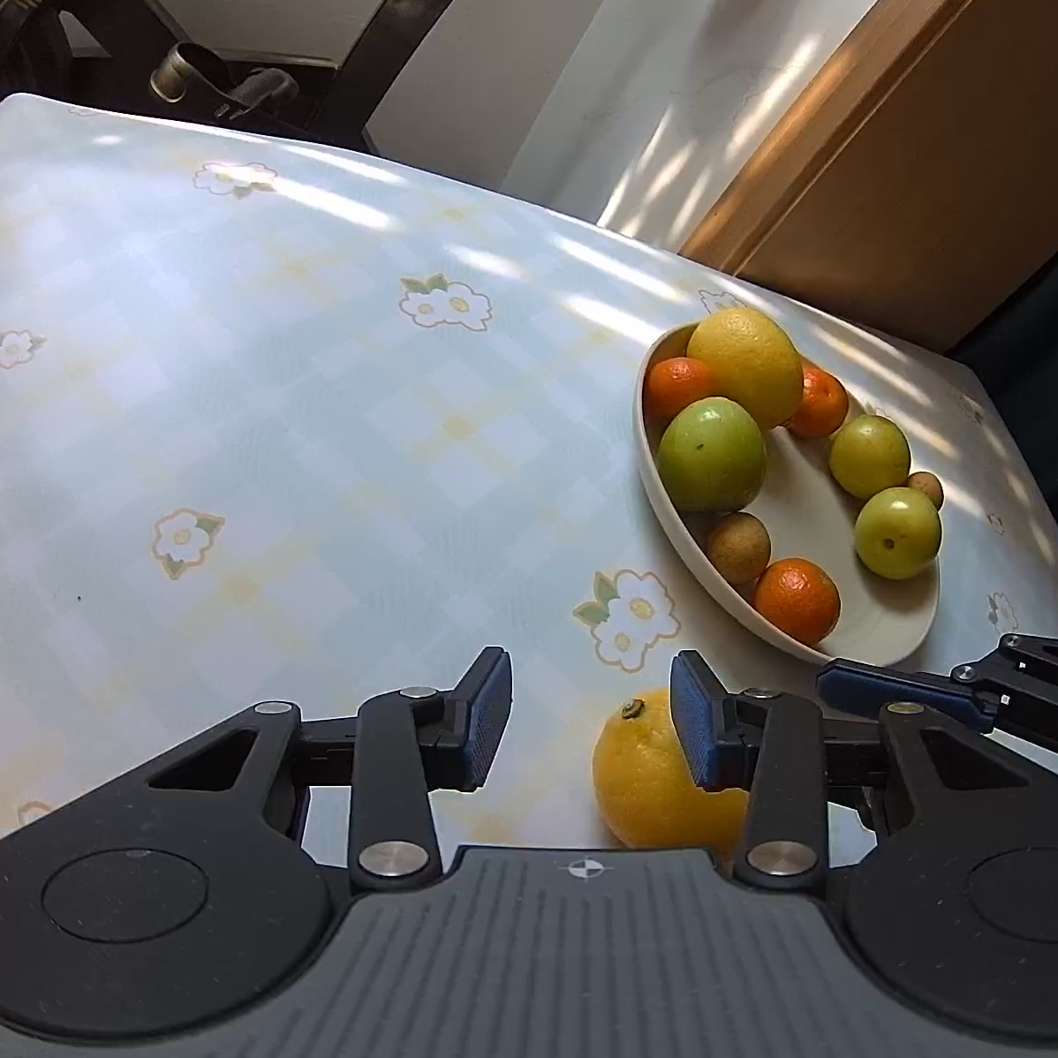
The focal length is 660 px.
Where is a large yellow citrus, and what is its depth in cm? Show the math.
Pixel: (754, 362)
Endpoints: (713, 314), (792, 414)
Apparent span = √((792 - 713)² + (414 - 314)²) = 127 px
True span ≈ 6.1 cm
Distance = focal length · true span / apparent span = 660 · 6.1 / 127 = 31.7 cm
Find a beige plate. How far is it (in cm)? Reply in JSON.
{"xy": [887, 617], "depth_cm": 31.1}
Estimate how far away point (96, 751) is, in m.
0.136
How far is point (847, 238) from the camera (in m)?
0.474
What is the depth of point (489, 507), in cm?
24.5
